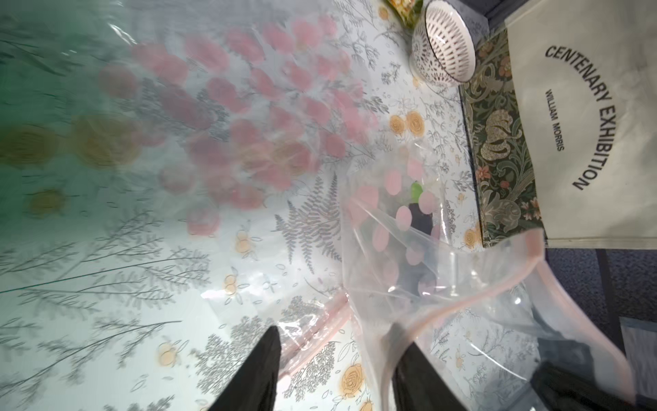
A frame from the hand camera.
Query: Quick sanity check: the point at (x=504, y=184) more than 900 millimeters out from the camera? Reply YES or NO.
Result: NO
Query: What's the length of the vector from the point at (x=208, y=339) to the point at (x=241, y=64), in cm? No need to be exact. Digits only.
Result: 24
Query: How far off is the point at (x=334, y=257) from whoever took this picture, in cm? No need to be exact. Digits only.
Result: 26
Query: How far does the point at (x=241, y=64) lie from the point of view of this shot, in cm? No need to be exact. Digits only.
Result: 23
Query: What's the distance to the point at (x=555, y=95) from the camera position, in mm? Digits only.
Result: 314
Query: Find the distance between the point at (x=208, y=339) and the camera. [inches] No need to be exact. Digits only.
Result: 8
